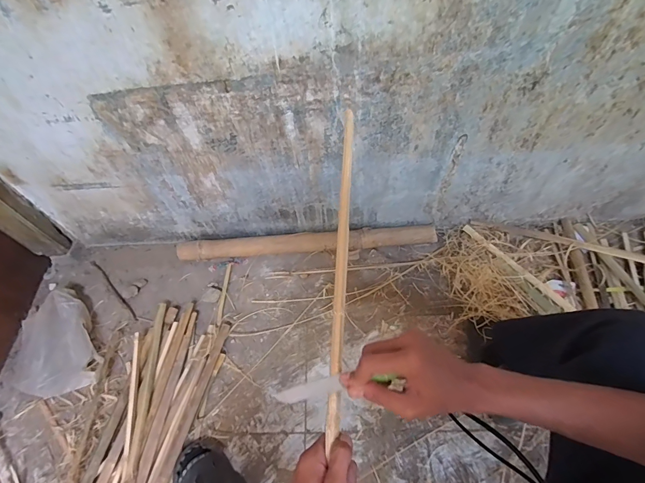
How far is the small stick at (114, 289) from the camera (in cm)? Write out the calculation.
Edges: (92, 260), (137, 321)
Actual span ≈ 25.2 cm
Apparent span = √((137 − 92)² + (321 − 260)²) = 76 px
Focal length ≈ 340 px
Distance = focal length × actual span ÷ apparent span = 340 × 25.2 ÷ 76 = 112.7 cm
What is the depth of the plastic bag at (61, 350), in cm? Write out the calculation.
Edges: (55, 288), (55, 396)
Actual span ≈ 31.6 cm
Apparent span = 396 − 288 = 108 px
Distance = focal length × actual span ÷ apparent span = 340 × 31.6 ÷ 108 = 99.5 cm
